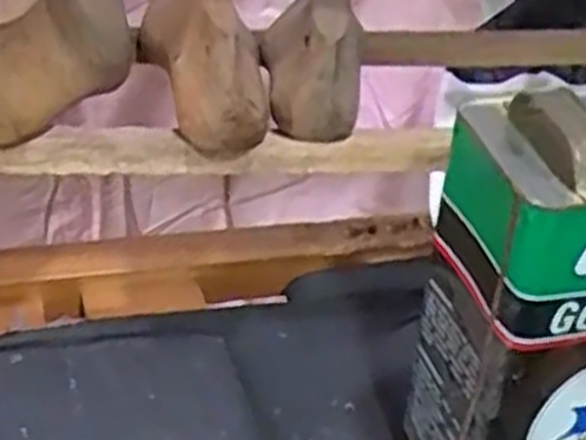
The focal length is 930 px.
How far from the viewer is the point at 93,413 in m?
0.601

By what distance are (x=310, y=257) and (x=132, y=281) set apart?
14.4 centimetres

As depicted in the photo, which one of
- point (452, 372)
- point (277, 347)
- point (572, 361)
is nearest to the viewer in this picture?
point (572, 361)

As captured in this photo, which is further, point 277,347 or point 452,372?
point 277,347

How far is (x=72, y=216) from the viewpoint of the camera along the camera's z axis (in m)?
1.139

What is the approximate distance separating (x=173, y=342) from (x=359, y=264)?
0.573ft

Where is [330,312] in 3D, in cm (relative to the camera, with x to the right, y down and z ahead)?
(2.9, 7.0, 70.7)

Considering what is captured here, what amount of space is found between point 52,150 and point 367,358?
0.901 feet

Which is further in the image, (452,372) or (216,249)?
(216,249)

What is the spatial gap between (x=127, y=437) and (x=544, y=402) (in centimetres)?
26.0

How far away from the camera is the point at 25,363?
638 mm

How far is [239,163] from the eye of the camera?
55.7 centimetres

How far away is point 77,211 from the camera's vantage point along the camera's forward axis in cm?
113.4

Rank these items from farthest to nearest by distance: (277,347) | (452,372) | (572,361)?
(277,347), (452,372), (572,361)

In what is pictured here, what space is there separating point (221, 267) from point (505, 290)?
1.047 ft

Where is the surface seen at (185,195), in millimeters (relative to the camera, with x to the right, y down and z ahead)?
(-128, -29, 1126)

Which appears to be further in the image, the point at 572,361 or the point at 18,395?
the point at 18,395

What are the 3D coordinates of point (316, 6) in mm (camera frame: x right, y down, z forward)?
(15, -134, 596)

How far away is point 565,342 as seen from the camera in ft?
1.510

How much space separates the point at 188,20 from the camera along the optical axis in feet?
1.931

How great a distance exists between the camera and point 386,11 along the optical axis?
3.747 feet

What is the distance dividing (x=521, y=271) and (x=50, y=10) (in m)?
0.304

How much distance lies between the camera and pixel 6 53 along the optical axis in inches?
20.29
